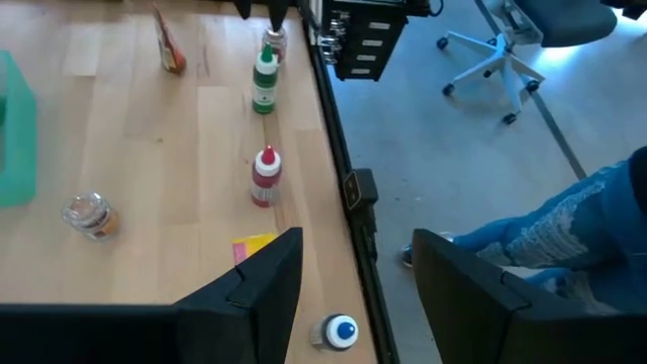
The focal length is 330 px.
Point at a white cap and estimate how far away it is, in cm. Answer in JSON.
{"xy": [342, 332], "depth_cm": 29.5}
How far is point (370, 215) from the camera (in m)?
0.42
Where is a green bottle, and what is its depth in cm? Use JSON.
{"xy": [266, 70], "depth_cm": 43.4}
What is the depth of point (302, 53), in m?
0.59
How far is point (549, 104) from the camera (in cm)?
202.4
